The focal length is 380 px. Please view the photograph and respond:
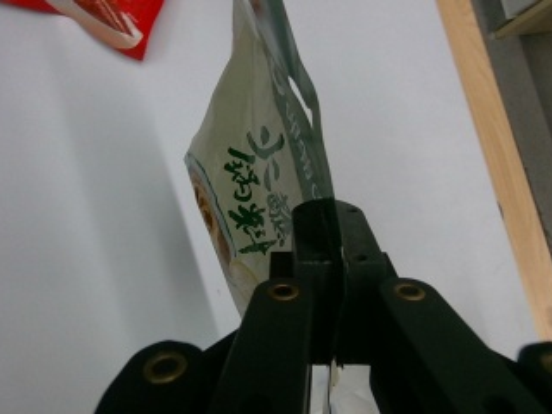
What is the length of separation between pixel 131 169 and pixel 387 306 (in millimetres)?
261

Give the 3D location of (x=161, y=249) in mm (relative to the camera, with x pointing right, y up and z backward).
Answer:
(-87, -32, -287)

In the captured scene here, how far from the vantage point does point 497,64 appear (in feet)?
4.445

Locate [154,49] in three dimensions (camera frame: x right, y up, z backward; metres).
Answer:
(-0.098, 0.128, -0.307)

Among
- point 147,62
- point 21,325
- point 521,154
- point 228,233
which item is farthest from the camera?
point 521,154

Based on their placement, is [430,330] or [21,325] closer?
[430,330]

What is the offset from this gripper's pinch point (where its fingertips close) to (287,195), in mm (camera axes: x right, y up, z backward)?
(-10, 12, -8)

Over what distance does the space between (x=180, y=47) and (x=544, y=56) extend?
1699 millimetres

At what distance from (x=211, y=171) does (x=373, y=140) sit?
24.3cm

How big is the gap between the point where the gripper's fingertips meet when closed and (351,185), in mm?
250

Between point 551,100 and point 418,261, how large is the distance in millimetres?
1507

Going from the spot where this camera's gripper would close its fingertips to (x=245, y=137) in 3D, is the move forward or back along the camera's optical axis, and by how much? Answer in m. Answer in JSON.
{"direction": "forward", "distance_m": 0.023}

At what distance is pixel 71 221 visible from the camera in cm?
26.9

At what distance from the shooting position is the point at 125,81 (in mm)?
295

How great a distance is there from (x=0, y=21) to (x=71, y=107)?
0.243 feet

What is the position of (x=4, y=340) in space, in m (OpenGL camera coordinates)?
(-0.175, -0.086, -0.247)

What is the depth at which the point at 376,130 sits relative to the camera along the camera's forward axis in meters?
0.372

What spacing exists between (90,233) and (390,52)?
0.336 meters

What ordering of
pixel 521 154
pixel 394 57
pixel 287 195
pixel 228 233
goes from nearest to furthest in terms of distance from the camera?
1. pixel 287 195
2. pixel 228 233
3. pixel 394 57
4. pixel 521 154

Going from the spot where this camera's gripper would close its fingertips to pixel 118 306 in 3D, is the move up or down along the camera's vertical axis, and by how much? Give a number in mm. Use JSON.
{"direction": "down", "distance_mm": 63}

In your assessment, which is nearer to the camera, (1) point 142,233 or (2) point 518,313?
(1) point 142,233

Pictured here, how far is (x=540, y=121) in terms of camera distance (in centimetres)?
139.1

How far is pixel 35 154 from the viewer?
10.53 inches

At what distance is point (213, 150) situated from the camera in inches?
6.46

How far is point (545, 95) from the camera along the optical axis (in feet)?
4.680

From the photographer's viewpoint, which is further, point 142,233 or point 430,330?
point 142,233

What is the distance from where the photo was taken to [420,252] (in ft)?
1.211
